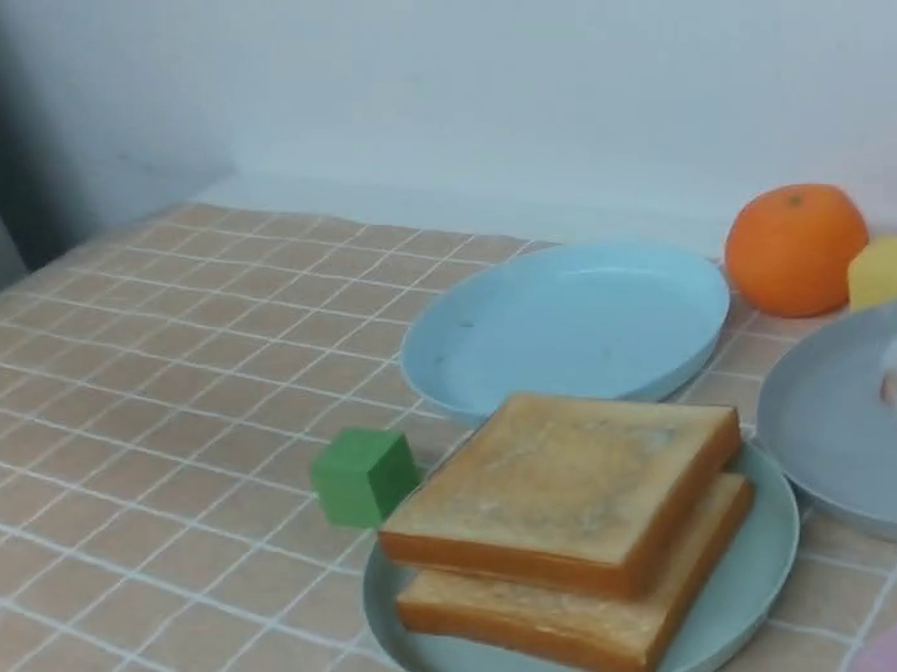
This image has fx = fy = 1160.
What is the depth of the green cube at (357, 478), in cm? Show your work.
True size ≈ 5.4 cm
Opposite edges: (324, 514), (401, 434)
Size in pixels = √((401 - 324)² + (514 - 434)²) = 111 px
Depth = focal length × true size / size in pixels = 1160 × 5.4 / 111 = 56.4 cm
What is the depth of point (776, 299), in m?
0.62
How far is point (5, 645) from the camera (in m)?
0.54
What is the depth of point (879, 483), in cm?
50.5
